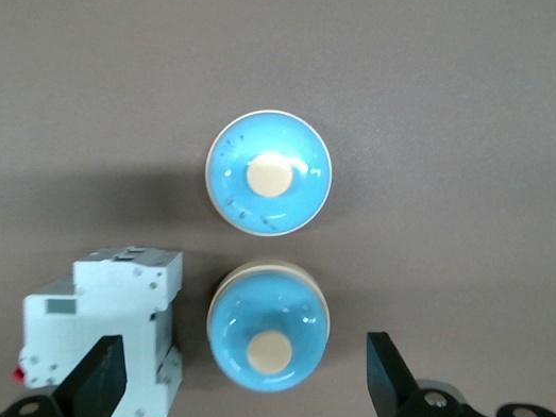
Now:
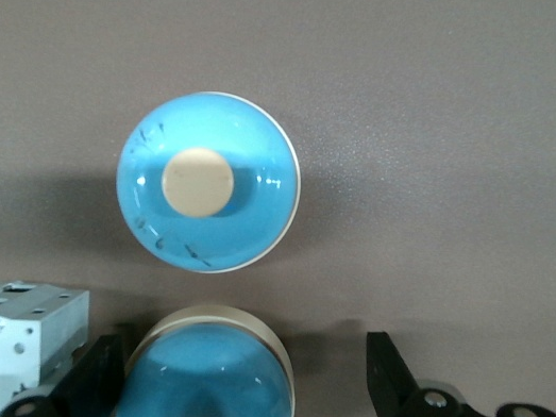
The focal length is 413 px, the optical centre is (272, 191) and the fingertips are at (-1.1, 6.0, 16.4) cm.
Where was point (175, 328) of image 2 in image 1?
[248, 273]
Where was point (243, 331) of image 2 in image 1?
[294, 275]
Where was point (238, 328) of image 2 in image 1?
[290, 273]
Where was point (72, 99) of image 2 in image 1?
[166, 116]
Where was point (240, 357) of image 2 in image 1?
[294, 292]
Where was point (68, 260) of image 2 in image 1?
[164, 230]
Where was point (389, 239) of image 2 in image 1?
[394, 210]
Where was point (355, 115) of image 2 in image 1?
[368, 121]
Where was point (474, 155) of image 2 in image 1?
[454, 148]
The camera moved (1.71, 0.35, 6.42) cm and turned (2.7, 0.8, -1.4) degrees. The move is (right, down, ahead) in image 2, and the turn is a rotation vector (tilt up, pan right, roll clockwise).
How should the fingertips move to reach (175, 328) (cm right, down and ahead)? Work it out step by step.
In image 1: (248, 273)
Lens distortion: small
With the camera's turn undone = (248, 273) rotated by (-2.7, -0.8, 1.4) degrees = (240, 293)
Disparity in x = 240 - 175 = 65 px
Pixels from centre = 240 - 272 = -32 px
Depth = (focal length · move right - pixels from centre · move ahead) / disparity = (413 · 1.71 - (-32) · 6.42) / 65 = (706.23 - (-205.44)) / 65 = 911.67 / 65 = 14.0 cm
Right of the camera = (x - centre x) · depth / focal length = (175 - 272) · 14.0 / 413 = -3.3 cm
Down from the camera = (y - centre y) · depth / focal length = (328 - 191) · 14.0 / 413 = 4.6 cm
Offset = (right, down, depth) - fingertips = (-3.3, 4.6, 14.0) - (-1.1, 6.0, 16.4) = (-2.2, -1.4, -2.4) cm
Between the fingers? maybe
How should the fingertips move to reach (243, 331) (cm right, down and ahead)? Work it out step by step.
In image 1: (294, 275)
Lens distortion: small
With the camera's turn undone = (294, 275) rotated by (-2.7, -0.8, 1.4) degrees = (286, 296)
Disparity in x = 286 - 243 = 43 px
Pixels from centre = 286 - 272 = 14 px
Depth = (focal length · move right - pixels from centre · move ahead) / disparity = (413 · 1.71 - 14 · 6.42) / 43 = (706.23 - 89.88) / 43 = 616.35 / 43 = 14.3 cm
Right of the camera = (x - centre x) · depth / focal length = (243 - 272) · 14.3 / 413 = -1.0 cm
Down from the camera = (y - centre y) · depth / focal length = (331 - 191) · 14.3 / 413 = 4.8 cm
Offset = (right, down, depth) - fingertips = (-1.0, 4.8, 14.3) - (-1.1, 6.0, 16.4) = (0.1, -1.2, -2.1) cm
Between the fingers? maybe
